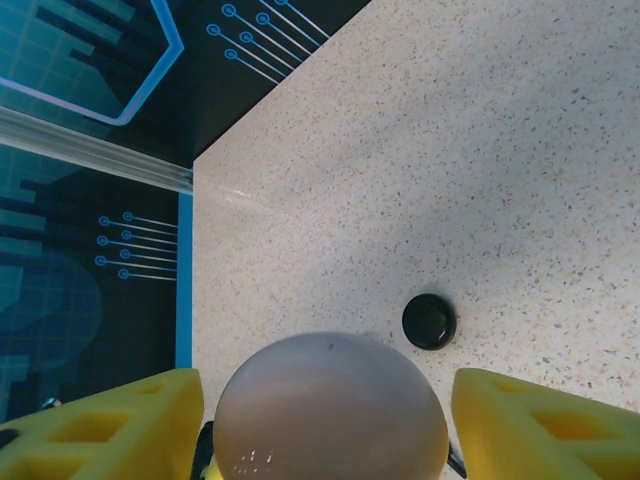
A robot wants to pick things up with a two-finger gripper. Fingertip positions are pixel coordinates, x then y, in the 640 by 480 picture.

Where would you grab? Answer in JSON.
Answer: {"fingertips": [[431, 362], [434, 283]]}

